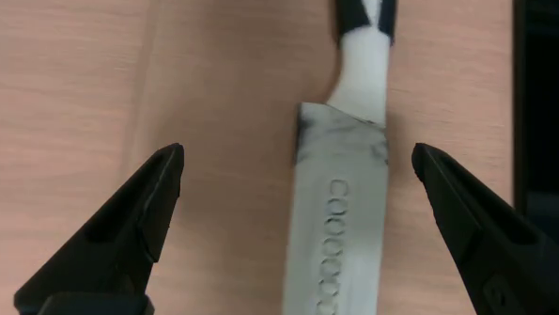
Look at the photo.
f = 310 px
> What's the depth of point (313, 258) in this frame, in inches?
Its depth is about 5.5 in.
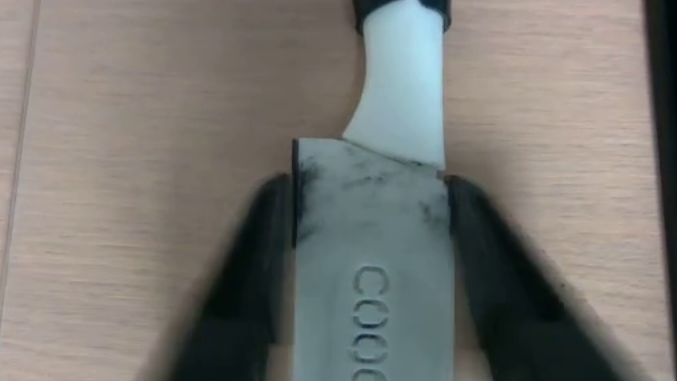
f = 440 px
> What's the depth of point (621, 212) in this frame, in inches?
Its depth is about 5.6 in.
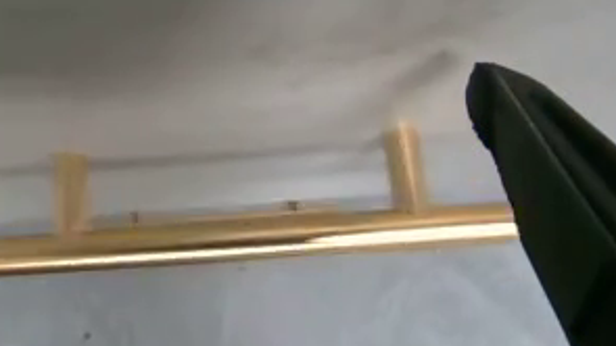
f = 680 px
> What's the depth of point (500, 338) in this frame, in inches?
Its depth is about 25.5 in.
